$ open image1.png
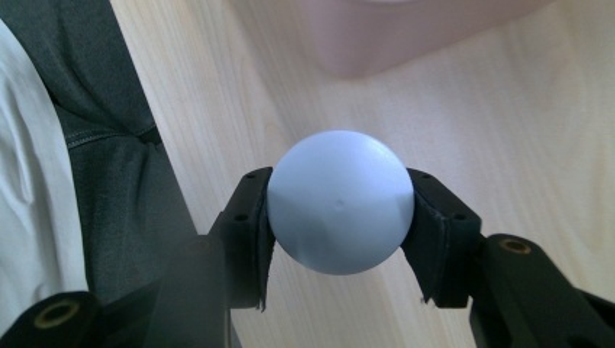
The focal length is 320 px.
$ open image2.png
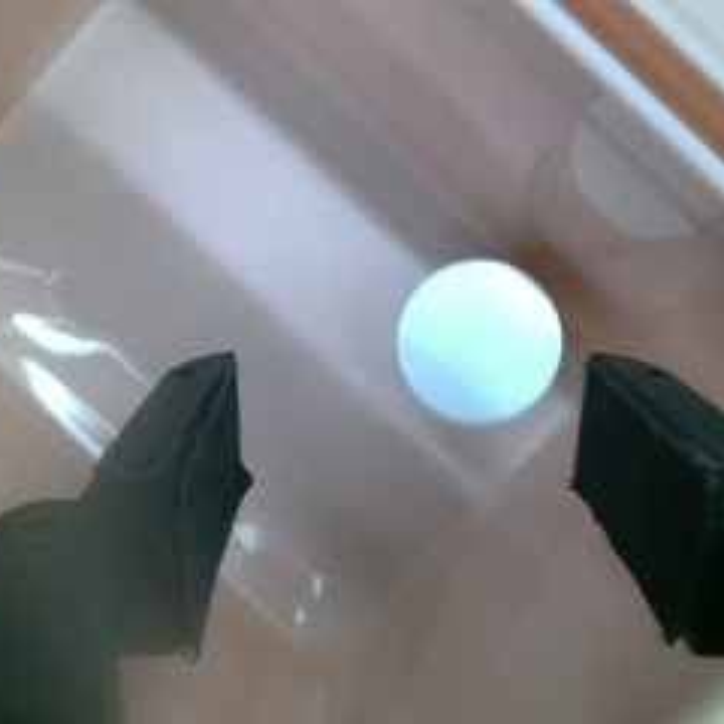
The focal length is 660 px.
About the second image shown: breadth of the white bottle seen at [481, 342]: 0.040 m
